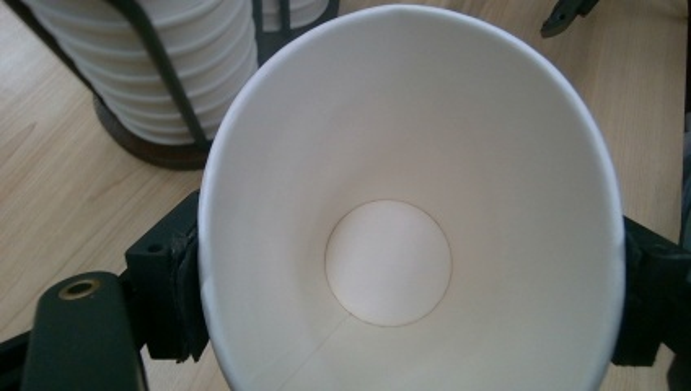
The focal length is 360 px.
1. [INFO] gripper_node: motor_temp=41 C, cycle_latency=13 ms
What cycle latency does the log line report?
13 ms
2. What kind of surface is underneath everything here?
A light wood-grain surface
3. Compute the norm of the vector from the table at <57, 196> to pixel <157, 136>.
~6.5 cm
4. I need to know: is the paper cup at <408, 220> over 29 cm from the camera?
no
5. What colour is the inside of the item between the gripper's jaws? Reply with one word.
White
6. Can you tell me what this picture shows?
A robot gripper holds an empty white paper cup, seen from above, with stacked cups in a dark holder behind it.
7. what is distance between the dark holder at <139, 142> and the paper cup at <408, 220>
~15.8 cm
